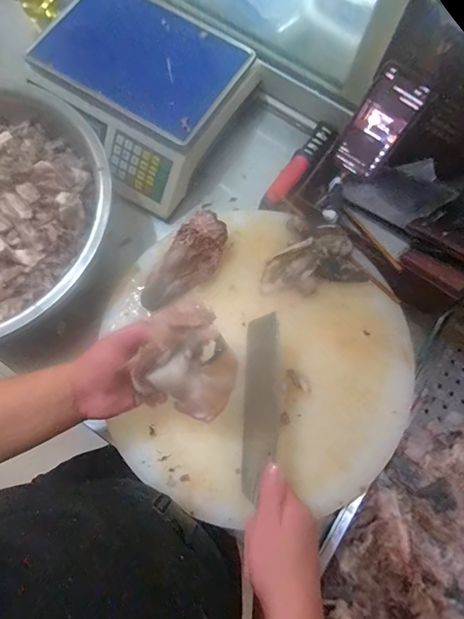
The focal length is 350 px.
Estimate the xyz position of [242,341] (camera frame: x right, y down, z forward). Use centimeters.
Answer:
(1.5, 4.8, 51.6)

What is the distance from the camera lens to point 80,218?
0.516m

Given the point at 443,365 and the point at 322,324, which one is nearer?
the point at 322,324

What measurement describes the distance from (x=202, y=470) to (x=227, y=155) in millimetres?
543

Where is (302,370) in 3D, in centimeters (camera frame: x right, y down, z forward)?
(10.2, 8.8, 50.4)

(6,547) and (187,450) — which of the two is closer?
(6,547)

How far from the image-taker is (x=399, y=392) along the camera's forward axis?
49.9 centimetres

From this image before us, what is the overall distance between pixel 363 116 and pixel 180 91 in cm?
28.8

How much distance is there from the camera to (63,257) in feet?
1.658

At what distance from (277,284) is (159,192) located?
0.822ft

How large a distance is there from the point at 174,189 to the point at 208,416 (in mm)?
379

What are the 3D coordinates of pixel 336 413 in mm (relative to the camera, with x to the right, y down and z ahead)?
(146, 145, 489)

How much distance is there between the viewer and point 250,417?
1.594 feet

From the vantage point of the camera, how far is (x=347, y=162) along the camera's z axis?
0.583 meters

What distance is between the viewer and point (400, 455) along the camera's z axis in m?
0.554

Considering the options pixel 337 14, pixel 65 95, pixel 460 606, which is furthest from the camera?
pixel 337 14

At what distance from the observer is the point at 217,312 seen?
528 millimetres

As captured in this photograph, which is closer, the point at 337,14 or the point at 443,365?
the point at 443,365

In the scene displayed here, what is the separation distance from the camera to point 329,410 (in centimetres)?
49.0

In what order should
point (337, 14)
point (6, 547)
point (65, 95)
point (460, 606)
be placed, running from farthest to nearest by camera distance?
point (337, 14), point (65, 95), point (460, 606), point (6, 547)

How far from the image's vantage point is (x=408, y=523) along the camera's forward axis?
500 mm

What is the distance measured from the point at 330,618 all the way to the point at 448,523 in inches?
8.23

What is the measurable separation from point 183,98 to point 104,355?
43.5 cm
